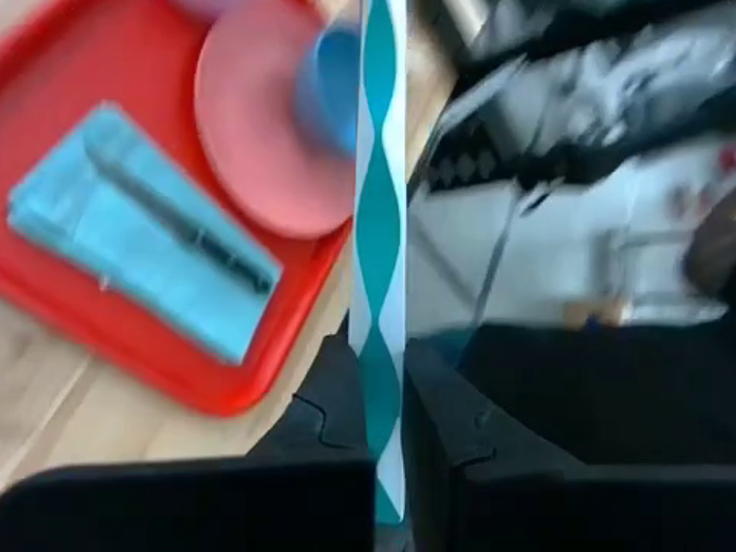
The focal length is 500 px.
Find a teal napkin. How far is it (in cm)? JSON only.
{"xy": [72, 213], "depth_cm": 38.7}
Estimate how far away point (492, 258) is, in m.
2.60
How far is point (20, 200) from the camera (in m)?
0.36
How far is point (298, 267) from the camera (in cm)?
56.2
